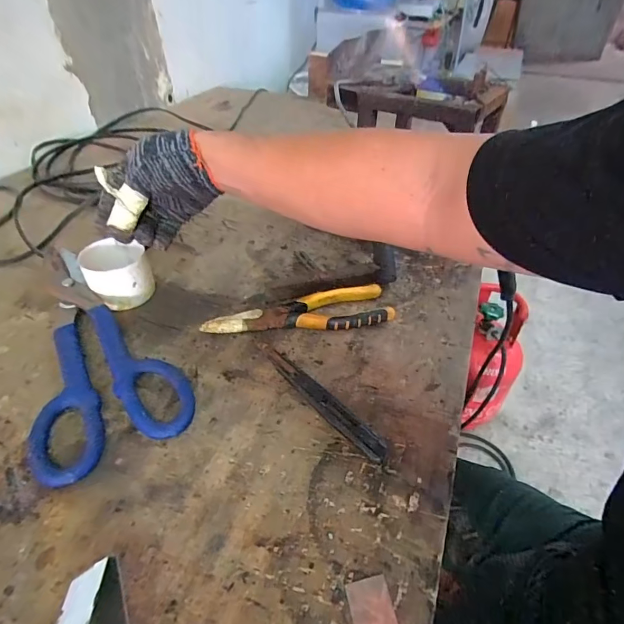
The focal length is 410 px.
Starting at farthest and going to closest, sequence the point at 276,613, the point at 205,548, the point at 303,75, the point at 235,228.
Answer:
the point at 303,75, the point at 235,228, the point at 205,548, the point at 276,613

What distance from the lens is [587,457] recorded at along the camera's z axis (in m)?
1.170

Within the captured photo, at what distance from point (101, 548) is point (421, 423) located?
245 millimetres

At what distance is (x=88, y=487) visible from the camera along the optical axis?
0.296 metres

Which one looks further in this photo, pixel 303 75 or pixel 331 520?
pixel 303 75

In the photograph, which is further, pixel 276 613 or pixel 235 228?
pixel 235 228

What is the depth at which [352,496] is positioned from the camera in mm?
294

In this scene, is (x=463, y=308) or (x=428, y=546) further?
(x=463, y=308)

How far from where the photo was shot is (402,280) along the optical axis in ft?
1.581

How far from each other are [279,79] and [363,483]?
170.9cm

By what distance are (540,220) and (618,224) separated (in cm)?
3.8

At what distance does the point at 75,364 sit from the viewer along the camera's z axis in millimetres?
374

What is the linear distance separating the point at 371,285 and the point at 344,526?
245mm

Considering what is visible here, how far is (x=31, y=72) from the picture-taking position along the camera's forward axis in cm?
71.7

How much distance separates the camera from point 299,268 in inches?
19.48

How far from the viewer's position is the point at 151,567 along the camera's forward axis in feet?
0.848

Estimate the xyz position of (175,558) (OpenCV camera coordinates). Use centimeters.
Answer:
(-8.7, 15.8, 26.3)

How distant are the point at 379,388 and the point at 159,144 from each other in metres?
0.304

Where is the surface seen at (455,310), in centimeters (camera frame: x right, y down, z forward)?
(15.5, -0.1, 44.4)

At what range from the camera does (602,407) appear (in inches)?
50.38

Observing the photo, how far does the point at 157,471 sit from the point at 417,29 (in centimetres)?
246.0

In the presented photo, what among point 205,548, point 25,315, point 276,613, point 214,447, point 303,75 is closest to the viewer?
point 276,613

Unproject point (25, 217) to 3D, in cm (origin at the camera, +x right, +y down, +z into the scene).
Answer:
(-37.8, -12.5, 54.3)
